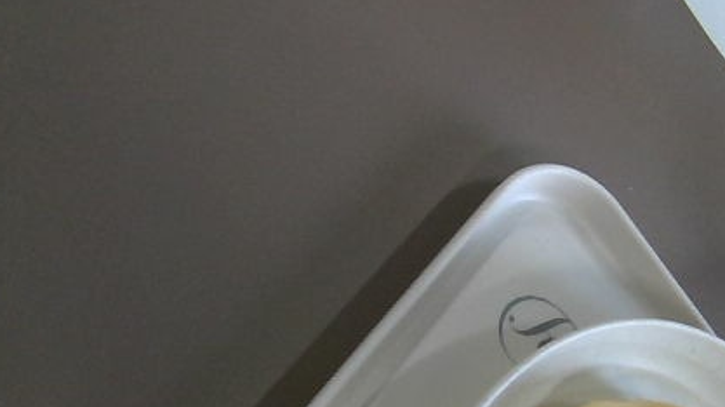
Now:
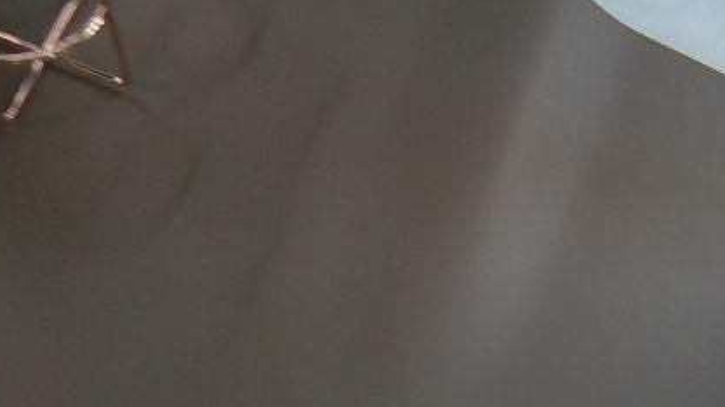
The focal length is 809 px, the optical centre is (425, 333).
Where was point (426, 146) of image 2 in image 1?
out of view
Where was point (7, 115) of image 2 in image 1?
out of view
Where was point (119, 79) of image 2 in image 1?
out of view
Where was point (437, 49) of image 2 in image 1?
out of view
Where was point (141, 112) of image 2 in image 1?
out of view
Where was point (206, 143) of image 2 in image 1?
out of view
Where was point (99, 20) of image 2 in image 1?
out of view
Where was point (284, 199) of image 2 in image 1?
out of view
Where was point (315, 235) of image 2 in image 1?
out of view
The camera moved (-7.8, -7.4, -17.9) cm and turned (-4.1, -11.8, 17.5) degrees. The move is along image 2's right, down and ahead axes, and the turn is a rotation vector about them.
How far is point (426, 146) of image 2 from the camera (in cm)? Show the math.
Match in image 1: out of view, so can't triangulate
Depth by eye: about 39.9 cm
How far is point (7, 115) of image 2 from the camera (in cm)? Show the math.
Match in image 1: out of view, so can't triangulate
Depth by eye: about 34.2 cm
